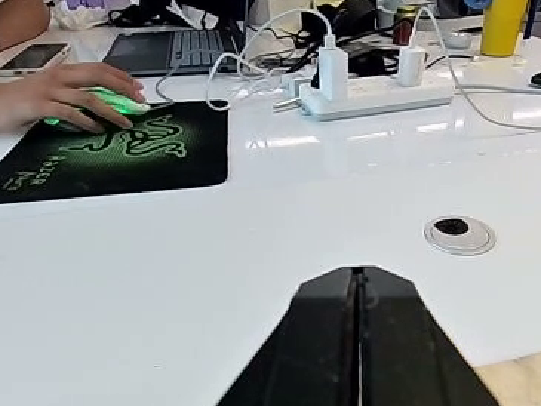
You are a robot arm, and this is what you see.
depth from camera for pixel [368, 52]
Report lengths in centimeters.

Close to 75.1cm.

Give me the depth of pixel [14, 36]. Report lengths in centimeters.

It's 108.3cm away.

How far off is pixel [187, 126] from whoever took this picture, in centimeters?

That's 63.4cm.

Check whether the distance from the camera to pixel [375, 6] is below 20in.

no

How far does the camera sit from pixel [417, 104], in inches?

Roughly 25.4in.

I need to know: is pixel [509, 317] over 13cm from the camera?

yes

